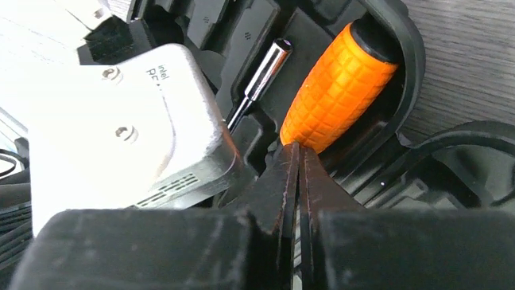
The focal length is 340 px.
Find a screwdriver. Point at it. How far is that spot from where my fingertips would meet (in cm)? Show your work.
Where the fingertips would meet: at (298, 153), depth ~ 14.9 cm
Screwdriver: at (354, 69), depth ~ 12.0 cm
Forward = object depth - fingertip depth = 12.0 - 14.9 = -2.9 cm
Right of the fingertips ~ 2.0 cm
Down from the fingertips ~ -3.2 cm
Total distance = sqrt(forward**2 + right**2 + down**2) = sqrt((-2.9)**2 + 2.0**2 + (-3.2)**2) = 4.8 cm
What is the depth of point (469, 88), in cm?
13.5
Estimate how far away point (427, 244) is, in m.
0.032
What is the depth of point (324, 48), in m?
0.148
